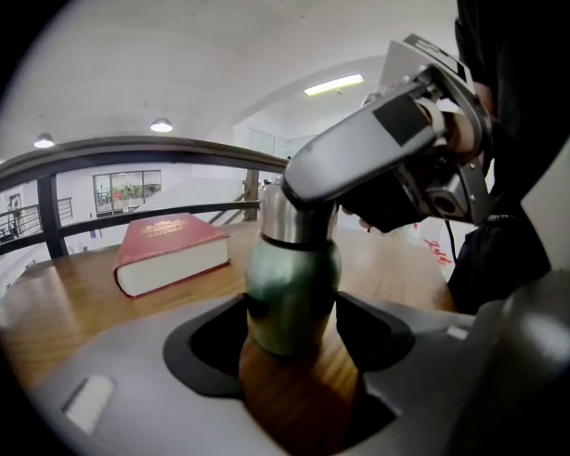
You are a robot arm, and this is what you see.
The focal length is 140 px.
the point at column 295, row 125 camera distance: 314 centimeters.
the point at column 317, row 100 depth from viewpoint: 242 centimeters.
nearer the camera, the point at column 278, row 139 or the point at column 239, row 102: The point at column 239, row 102.
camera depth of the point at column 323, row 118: 266 centimeters.
